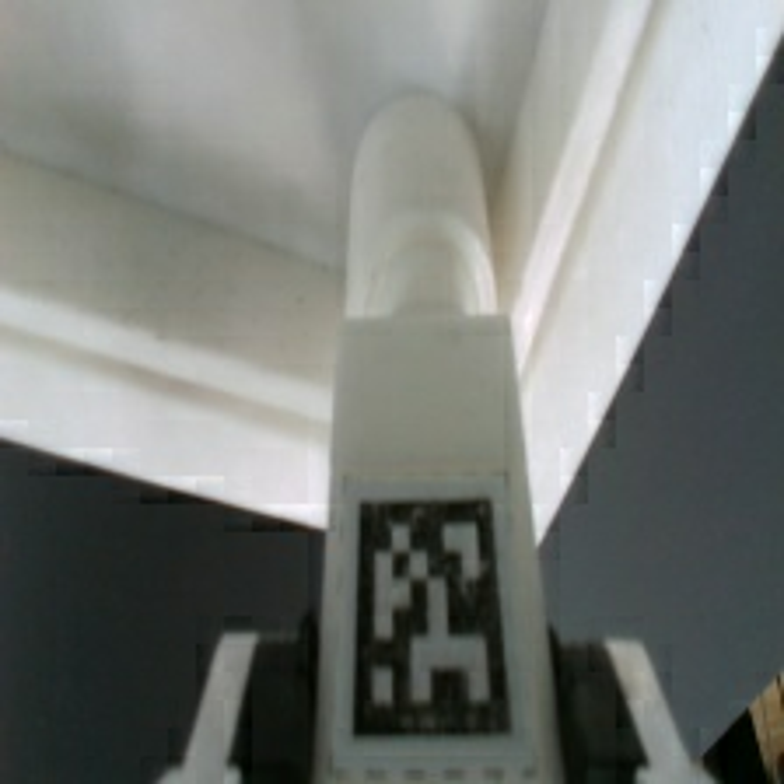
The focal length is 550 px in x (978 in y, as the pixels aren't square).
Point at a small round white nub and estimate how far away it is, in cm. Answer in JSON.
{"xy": [418, 236], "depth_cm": 10.4}
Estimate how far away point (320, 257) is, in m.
0.144
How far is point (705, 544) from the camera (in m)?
0.204
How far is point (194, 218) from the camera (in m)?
0.138
